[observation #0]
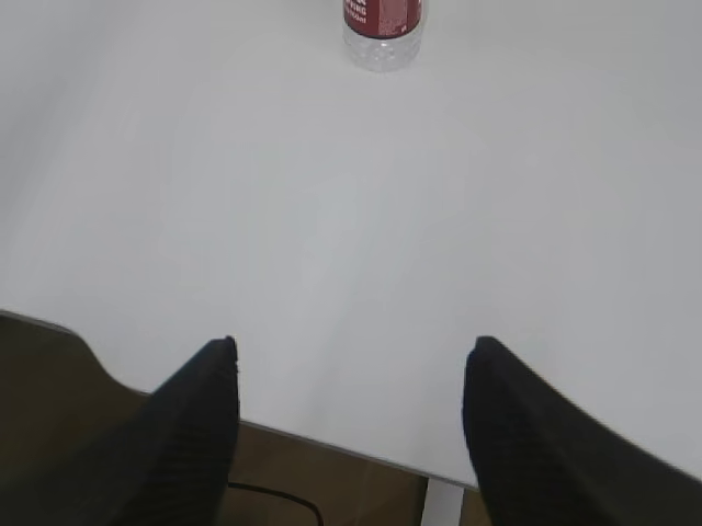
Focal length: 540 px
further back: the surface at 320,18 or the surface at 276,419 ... The surface at 320,18
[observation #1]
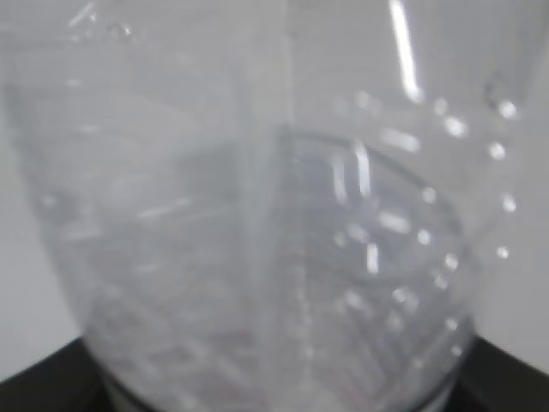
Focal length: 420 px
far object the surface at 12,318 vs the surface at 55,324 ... The surface at 55,324
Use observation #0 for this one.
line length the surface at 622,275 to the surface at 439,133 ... 16.6 cm
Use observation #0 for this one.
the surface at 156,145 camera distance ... 41.7 cm
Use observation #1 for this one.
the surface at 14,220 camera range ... 32.0 cm
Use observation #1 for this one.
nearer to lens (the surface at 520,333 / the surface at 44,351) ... The surface at 520,333
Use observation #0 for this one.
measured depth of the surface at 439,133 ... 42.0 cm
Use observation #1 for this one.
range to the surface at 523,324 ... 27.5 cm
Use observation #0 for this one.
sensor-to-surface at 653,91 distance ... 43.8 cm
